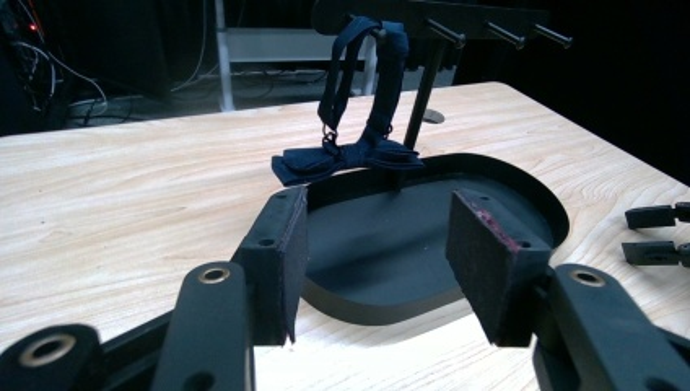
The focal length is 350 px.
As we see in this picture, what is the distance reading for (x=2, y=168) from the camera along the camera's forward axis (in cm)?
35.1

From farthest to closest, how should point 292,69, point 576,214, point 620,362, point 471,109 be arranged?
1. point 292,69
2. point 471,109
3. point 576,214
4. point 620,362

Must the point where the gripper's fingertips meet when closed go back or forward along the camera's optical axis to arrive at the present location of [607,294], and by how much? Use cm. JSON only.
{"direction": "back", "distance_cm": 5.2}

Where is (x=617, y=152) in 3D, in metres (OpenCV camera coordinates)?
(0.419, -0.067, 0.540)

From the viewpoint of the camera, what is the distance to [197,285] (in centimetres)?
6.4

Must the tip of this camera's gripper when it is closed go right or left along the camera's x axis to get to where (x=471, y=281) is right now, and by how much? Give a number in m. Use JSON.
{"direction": "right", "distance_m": 0.022}

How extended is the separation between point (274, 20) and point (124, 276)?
194.3 cm

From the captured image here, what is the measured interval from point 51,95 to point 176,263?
160.4 cm

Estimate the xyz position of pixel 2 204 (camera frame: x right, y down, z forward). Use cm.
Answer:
(-30.9, 0.8, 31.7)

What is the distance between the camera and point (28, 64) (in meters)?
1.369

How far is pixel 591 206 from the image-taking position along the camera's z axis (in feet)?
1.394

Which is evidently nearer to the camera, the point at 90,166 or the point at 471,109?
the point at 90,166

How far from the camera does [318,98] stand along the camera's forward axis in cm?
194.3

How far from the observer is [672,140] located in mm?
934

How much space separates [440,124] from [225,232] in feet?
1.182

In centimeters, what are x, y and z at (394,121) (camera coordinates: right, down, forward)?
(7.3, -11.1, 52.7)

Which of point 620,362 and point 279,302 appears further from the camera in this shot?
point 279,302

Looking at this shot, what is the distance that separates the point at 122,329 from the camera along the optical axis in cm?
24.5

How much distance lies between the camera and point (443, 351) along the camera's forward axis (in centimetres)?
26.3

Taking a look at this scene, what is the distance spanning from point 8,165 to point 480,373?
47.7 centimetres

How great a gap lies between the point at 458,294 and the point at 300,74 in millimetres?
2080

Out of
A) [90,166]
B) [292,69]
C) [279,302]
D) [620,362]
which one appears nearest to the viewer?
[620,362]

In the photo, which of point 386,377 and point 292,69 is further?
point 292,69

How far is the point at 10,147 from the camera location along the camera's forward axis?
1.232ft

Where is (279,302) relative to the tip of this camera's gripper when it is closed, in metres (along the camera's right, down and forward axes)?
(-0.024, 0.015, -0.039)

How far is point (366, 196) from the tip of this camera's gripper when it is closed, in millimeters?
270

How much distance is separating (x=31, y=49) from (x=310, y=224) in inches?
66.87
